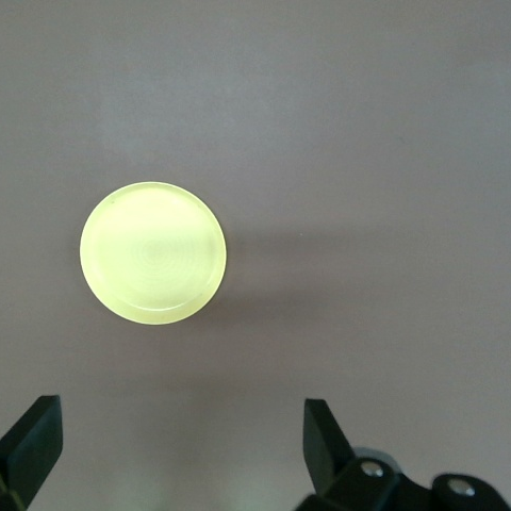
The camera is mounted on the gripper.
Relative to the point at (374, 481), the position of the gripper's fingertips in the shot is higher.
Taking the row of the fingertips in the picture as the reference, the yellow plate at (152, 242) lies above it.
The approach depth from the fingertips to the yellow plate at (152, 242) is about 37.7 cm.
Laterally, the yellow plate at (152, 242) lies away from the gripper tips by 6.4 cm to the left.
